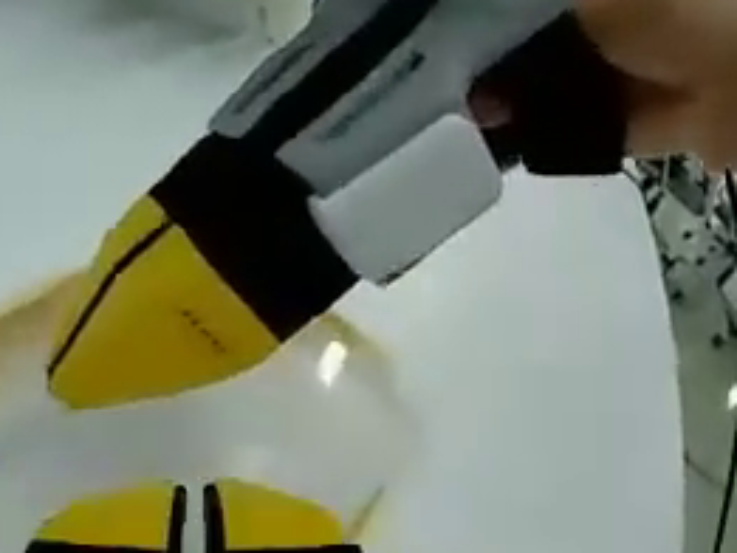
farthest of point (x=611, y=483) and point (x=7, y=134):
point (x=611, y=483)
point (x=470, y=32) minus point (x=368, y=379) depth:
-20cm
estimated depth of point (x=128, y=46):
42cm
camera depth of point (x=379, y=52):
12cm
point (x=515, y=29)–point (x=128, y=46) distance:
41cm
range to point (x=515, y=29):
10cm
